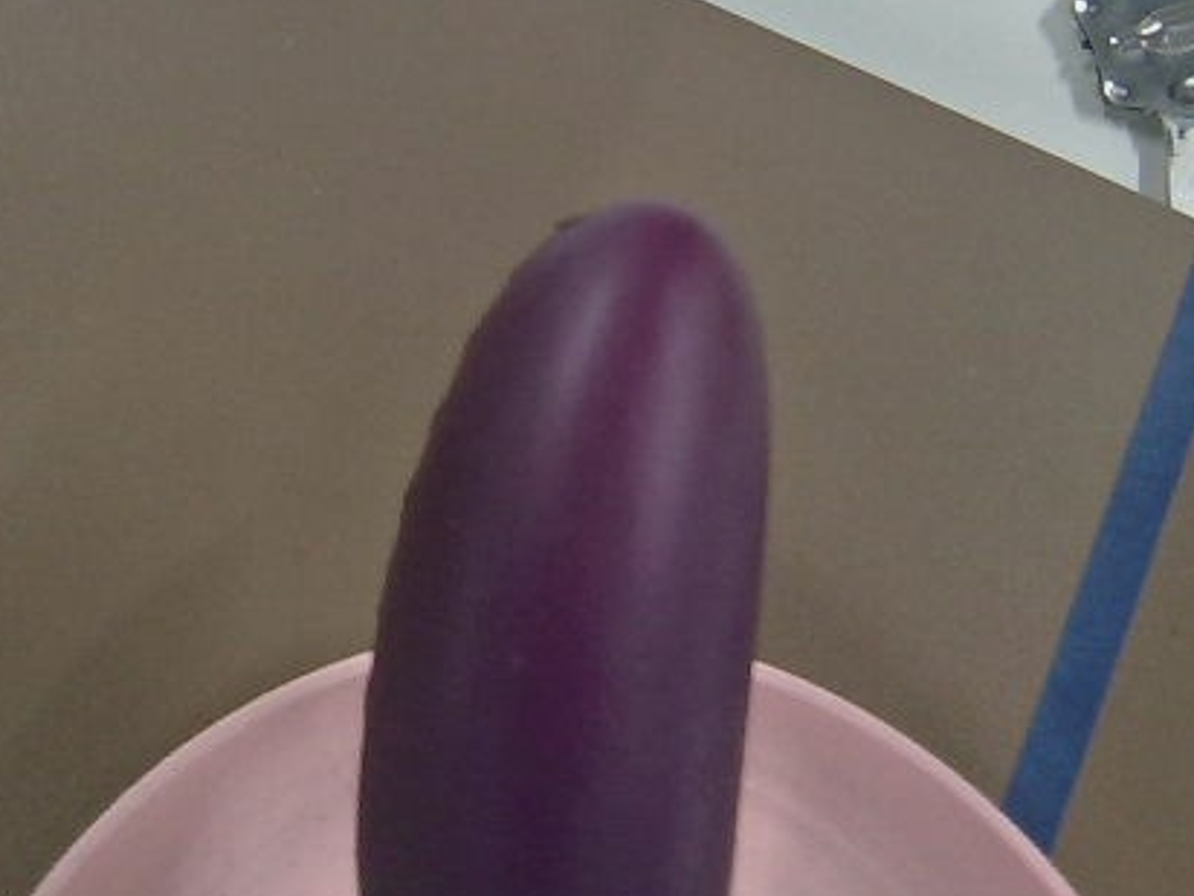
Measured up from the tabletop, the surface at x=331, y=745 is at 0.022 m.
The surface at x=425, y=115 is 0.000 m above the tabletop.
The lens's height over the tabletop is 0.254 m.
